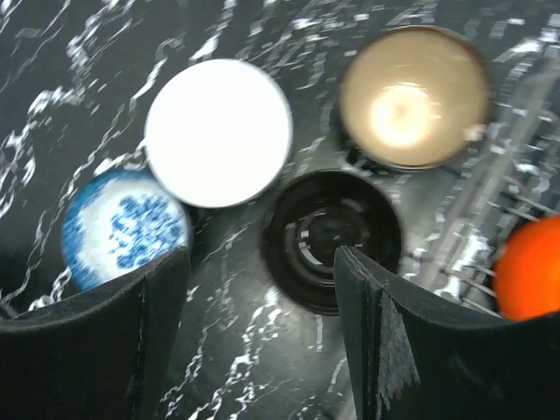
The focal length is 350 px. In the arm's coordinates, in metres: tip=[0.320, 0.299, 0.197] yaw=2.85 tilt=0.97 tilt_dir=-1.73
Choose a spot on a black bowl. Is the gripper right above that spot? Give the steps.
Black bowl: at (327, 210)
Spot straight below the gripper: (301, 245)
Error right in the picture ~ 0.024 m
Error up in the picture ~ 0.032 m
Picture right, in the arm's axes = (cos(yaw), sin(yaw)) = (cos(2.85), sin(2.85)) = (-0.958, 0.287)
Picture up, in the arm's axes = (-sin(yaw), cos(yaw)) = (-0.287, -0.958)
Move = error right * picture right + error up * picture up = 0.024 * (-0.958, 0.287) + 0.032 * (-0.287, -0.958) = (-0.032, -0.024) m
New position = tip + move = (0.320, 0.299) + (-0.032, -0.024) = (0.288, 0.275) m
Length of the move = sqrt((-0.032)**2 + (-0.024)**2) = 0.040 m
Lined up (within 0.02 m)? 0.040 >= 0.02, so no
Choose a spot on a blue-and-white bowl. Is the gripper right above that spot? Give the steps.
Blue-and-white bowl: at (123, 220)
Spot straight below the gripper: (301, 245)
Error right in the picture ~ -0.173 m
Error up in the picture ~ 0.023 m
Picture right, in the arm's axes = (cos(yaw), sin(yaw)) = (cos(2.85), sin(2.85)) = (-0.958, 0.287)
Picture up, in the arm's axes = (-sin(yaw), cos(yaw)) = (-0.287, -0.958)
Move = error right * picture right + error up * picture up = -0.173 * (-0.958, 0.287) + 0.023 * (-0.287, -0.958) = (0.159, -0.072) m
New position = tip + move = (0.320, 0.299) + (0.159, -0.072) = (0.479, 0.227) m
Length of the move = sqrt(0.159**2 + (-0.072)**2) = 0.175 m
Lined up (within 0.02 m)? 0.175 >= 0.02, so no
